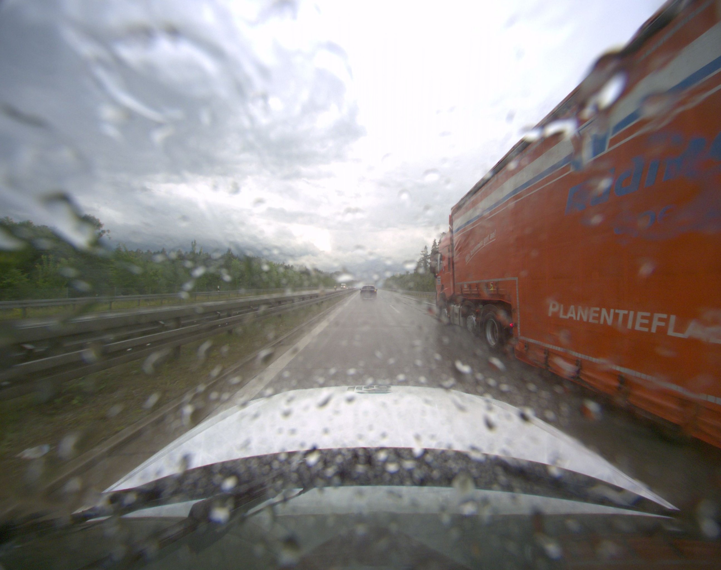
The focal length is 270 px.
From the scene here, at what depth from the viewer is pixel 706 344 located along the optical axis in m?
2.26

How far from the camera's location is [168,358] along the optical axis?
5.03m

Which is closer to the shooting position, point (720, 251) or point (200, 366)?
point (720, 251)

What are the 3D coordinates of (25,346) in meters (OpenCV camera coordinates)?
(-3.77, 0.68, 2.99)

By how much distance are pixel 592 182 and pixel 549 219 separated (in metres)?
0.79

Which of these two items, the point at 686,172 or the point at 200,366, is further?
the point at 200,366

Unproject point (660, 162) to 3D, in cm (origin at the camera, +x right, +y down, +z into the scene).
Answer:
(284, -115, 260)

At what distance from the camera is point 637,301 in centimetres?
282

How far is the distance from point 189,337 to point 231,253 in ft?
116

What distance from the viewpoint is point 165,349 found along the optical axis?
451 cm

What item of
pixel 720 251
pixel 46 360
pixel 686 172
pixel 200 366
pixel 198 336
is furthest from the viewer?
pixel 198 336

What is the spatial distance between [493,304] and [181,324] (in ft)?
21.5

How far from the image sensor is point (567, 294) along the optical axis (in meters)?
3.78

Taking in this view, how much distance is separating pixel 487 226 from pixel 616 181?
10.0 ft

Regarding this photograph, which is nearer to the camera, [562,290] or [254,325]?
[562,290]

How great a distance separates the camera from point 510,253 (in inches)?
205

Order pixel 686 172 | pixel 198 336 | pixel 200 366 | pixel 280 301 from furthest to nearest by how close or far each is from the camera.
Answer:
pixel 280 301, pixel 198 336, pixel 200 366, pixel 686 172

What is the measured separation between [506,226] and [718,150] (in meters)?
3.19

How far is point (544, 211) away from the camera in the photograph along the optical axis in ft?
13.7

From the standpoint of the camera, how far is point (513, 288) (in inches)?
200

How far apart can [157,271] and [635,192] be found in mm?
30324

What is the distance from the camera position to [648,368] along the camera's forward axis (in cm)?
271

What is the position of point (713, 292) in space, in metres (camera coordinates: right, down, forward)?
(2.84, 0.08, 2.20)
